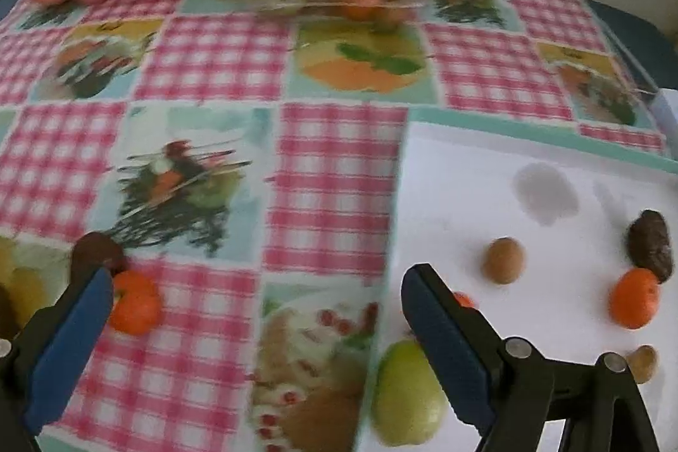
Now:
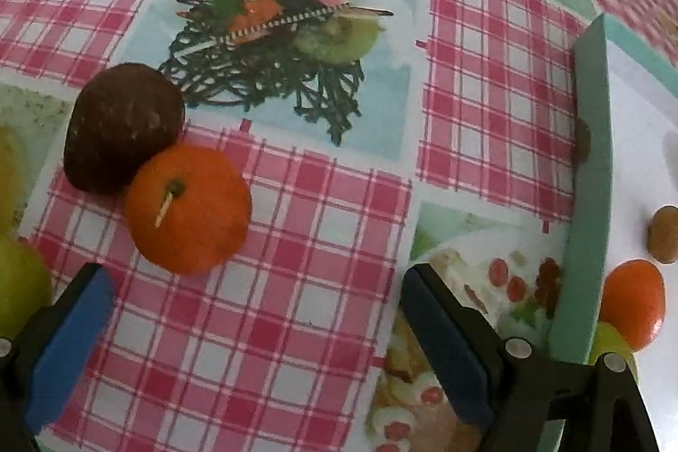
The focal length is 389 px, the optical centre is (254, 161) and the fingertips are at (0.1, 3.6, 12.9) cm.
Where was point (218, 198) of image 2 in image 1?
[144, 298]
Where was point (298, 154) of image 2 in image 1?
[192, 267]
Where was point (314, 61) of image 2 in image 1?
[200, 208]
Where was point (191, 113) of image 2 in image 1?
[133, 252]
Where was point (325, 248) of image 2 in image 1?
[209, 316]
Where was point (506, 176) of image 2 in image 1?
[331, 255]
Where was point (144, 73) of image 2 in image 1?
[102, 237]
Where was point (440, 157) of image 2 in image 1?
[278, 254]
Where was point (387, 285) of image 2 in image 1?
[247, 333]
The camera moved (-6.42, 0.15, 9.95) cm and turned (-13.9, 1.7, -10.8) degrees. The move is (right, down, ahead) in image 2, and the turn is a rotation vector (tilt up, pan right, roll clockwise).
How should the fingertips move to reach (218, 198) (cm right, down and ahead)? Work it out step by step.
In image 1: (144, 298)
Lens distortion: too large to triangulate
Depth ≈ 9.8 cm
Right of the camera = (x - centre x) × depth / focal length = (218 - 254) × 9.8 / 389 = -0.9 cm
Down from the camera = (y - centre y) × depth / focal length = (198 - 161) × 9.8 / 389 = 0.9 cm
From the fingertips = (right, down, depth) - fingertips = (-0.9, 0.9, 9.8) - (0.1, 3.6, 12.9) = (-1.0, -2.7, -3.1) cm
Between the fingers? no
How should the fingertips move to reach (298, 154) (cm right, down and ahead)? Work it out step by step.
In image 1: (192, 267)
Lens distortion: small
Without the rotation = (192, 267) rotated by (13.9, -1.7, 10.8) degrees = (173, 157)
Shift in x = 173 - 298 = -125 px
Pixels from centre = 173 - 254 = -81 px
Depth = (focal length × move right - pixels from centre × move ahead) / shift = (389 × (-6.42) - (-81) × 9.95) / (-125) = (-2497.38 - (-805.95)) / (-125) = -1691.43 / (-125) = 13.5 cm
Right of the camera = (x - centre x) × depth / focal length = (298 - 254) × 13.5 / 389 = 1.5 cm
Down from the camera = (y - centre y) × depth / focal length = (154 - 161) × 13.5 / 389 = -0.2 cm
From the fingertips = (right, down, depth) - fingertips = (1.5, -0.2, 13.5) - (0.1, 3.6, 12.9) = (1.4, -3.8, 0.6) cm
Between the fingers? no
